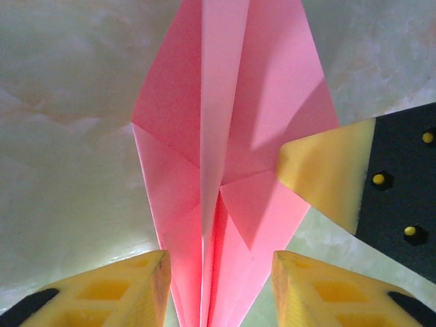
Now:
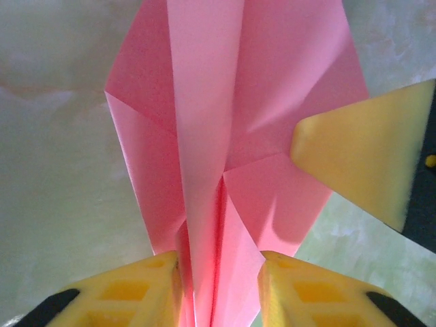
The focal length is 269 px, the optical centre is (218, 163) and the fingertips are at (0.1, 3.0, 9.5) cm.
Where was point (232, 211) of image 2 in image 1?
[227, 219]
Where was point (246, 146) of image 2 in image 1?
[240, 164]
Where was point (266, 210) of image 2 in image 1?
[257, 219]
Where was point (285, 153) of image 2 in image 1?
[272, 171]
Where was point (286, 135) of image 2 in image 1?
[272, 155]
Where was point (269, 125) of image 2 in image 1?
[258, 147]
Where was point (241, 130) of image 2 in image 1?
[235, 151]
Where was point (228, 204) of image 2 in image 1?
[224, 213]
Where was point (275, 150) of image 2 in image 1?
[263, 168]
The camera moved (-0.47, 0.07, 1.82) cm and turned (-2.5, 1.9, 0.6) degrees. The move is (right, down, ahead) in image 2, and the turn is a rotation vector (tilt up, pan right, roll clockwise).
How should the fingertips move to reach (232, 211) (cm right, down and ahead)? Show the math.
Same point in image 1: (227, 219)
Lens distortion: small, but the parallax is too slight for a reliable depth
Depth: about 9.1 cm
Right of the camera = (x - centre x) * depth / focal length = (232 - 218) * 9.1 / 269 = 0.5 cm
Down from the camera = (y - centre y) * depth / focal length = (211 - 163) * 9.1 / 269 = 1.6 cm
From the fingertips = (right, down, depth) - fingertips = (0.5, 1.6, 9.1) - (0.1, 3.0, 9.5) = (0.4, -1.4, -0.4) cm
Is that point where the fingertips would close? maybe
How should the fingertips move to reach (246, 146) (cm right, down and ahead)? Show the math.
Same point in image 1: (240, 164)
Lens distortion: small
Corrected for the turn = (240, 164) rotated by (2.5, -1.9, -0.6) degrees = (231, 152)
Shift in x = 231 - 246 = -15 px
Pixels from centre = 231 - 218 = 13 px
Depth = (focal length * move right - pixels from centre * move ahead) / shift = (269 * (-0.47) - 13 * 1.82) / (-15) = (-126.43 - 23.66) / (-15) = -150.09 / (-15) = 10.0 cm
Right of the camera = (x - centre x) * depth / focal length = (246 - 218) * 10.0 / 269 = 1.0 cm
Down from the camera = (y - centre y) * depth / focal length = (146 - 163) * 10.0 / 269 = -0.6 cm
From the fingertips = (right, down, depth) - fingertips = (1.0, -0.6, 10.0) - (0.1, 3.0, 9.5) = (0.9, -3.6, 0.5) cm
Is that point where the fingertips would close? no
